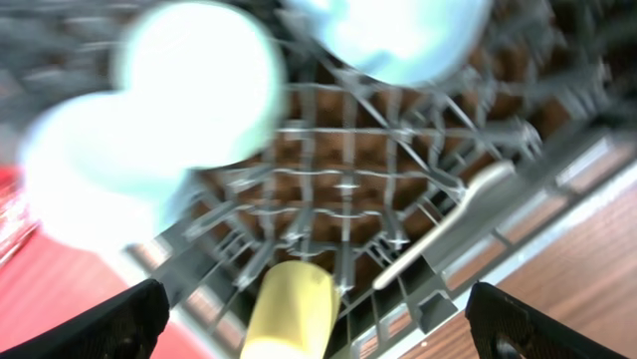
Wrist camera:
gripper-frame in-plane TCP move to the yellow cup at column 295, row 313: left: 1 inch and down: 5 inches
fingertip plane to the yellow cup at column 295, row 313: 4 inches
